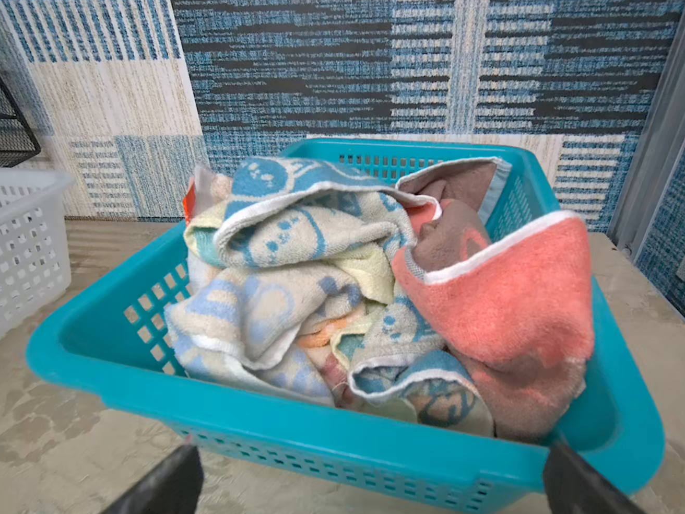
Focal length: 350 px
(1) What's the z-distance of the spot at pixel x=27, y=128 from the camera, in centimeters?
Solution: Roughly 50.3 centimeters.
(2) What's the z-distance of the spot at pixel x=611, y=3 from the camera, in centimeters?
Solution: Roughly 35.0 centimeters.
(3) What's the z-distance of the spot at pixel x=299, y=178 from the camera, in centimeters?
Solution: Roughly 23.0 centimeters.
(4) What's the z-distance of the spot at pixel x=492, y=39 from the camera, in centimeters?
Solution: Roughly 38.6 centimeters.
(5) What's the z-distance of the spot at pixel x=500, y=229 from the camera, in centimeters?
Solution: Roughly 34.7 centimeters.
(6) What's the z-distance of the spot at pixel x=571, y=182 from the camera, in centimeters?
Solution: Roughly 43.7 centimeters.
